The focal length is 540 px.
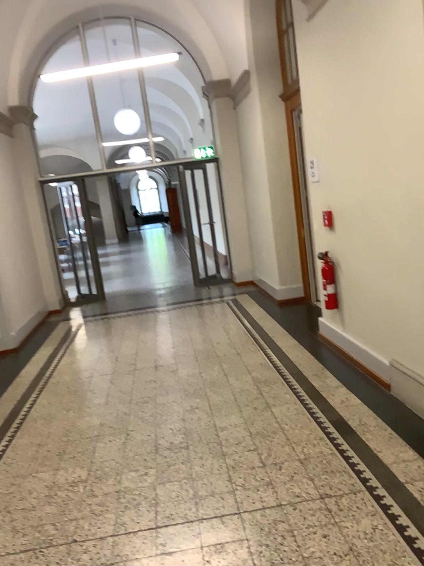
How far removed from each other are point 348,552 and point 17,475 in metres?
2.01

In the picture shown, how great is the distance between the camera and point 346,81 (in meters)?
3.82

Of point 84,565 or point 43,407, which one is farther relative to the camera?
point 43,407

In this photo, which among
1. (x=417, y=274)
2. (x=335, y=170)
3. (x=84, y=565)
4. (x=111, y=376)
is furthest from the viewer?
(x=111, y=376)

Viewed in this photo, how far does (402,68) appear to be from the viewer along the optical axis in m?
2.99

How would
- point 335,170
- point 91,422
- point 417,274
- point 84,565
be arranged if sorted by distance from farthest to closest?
point 335,170
point 91,422
point 417,274
point 84,565

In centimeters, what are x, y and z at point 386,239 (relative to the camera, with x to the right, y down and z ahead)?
(113, -28, 351)

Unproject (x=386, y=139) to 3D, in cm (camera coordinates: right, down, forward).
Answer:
(106, -87, 330)

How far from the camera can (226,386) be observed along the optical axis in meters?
4.32

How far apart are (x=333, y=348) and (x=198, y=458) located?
2090mm

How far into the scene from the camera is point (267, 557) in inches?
87.5

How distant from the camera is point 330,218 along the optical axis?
457 centimetres

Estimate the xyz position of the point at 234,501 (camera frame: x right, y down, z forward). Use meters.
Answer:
(0.11, 1.08, 2.66)

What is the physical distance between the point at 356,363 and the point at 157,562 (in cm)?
255

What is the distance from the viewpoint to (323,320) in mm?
4966

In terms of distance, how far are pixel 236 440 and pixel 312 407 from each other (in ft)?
2.18

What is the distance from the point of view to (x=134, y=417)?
3913mm

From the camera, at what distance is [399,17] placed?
297cm

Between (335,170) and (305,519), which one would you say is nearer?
(305,519)

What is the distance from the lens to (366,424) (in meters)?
3.29

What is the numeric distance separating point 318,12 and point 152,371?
3.27 meters

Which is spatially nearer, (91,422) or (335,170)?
(91,422)

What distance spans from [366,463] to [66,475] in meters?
1.71
